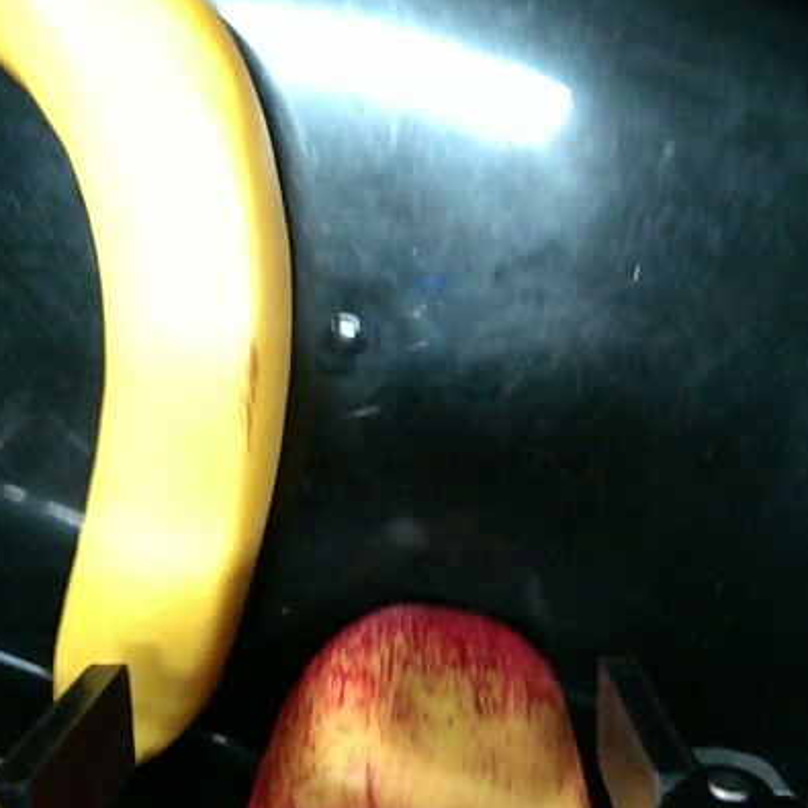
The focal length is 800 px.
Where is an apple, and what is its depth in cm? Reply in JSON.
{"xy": [426, 739], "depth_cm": 13.7}
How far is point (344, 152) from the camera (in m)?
0.175
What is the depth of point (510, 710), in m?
0.147
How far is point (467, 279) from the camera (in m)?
0.179
